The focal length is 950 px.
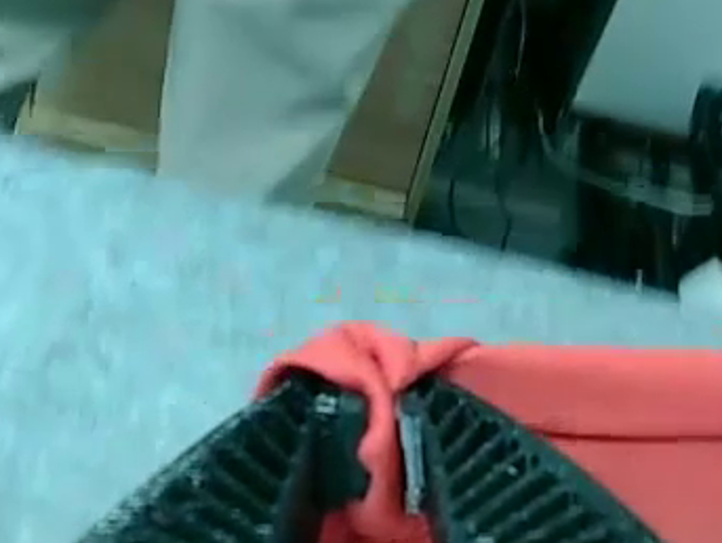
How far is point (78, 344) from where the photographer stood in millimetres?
400

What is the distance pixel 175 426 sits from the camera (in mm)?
370

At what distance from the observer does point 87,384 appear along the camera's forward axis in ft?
1.269

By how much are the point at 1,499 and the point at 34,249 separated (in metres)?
0.124

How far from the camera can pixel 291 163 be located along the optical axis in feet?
2.486

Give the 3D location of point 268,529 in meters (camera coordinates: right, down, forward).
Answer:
(-0.009, 0.026, 0.098)

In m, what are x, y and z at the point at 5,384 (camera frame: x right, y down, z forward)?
(-0.137, 0.043, 0.383)

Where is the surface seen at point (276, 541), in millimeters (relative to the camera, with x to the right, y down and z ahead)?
(-8, 27, 97)

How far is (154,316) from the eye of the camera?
16.25 inches

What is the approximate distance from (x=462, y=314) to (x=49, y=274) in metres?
0.180

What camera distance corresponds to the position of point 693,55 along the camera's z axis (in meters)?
1.368

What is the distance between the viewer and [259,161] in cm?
75.0

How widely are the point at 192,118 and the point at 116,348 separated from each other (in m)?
0.375

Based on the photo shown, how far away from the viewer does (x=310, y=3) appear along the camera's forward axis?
0.648 metres

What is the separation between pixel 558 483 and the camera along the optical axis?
0.334ft
